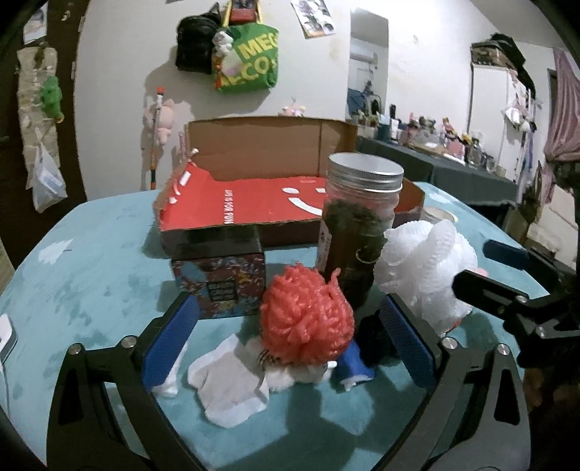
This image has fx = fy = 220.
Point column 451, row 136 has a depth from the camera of 1.243 m.
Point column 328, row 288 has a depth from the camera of 0.122 m.
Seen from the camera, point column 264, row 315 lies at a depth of 0.129 m.
